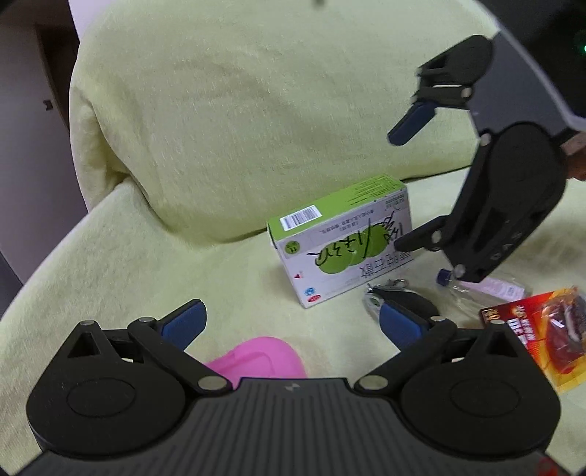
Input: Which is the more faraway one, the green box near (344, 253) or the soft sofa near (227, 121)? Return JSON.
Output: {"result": "soft sofa"}
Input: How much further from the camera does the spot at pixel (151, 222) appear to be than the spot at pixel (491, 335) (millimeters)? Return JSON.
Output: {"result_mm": 331}
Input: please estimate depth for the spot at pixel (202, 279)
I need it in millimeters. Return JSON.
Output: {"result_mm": 369}
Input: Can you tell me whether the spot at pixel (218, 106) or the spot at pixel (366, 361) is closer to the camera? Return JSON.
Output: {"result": "spot at pixel (366, 361)"}
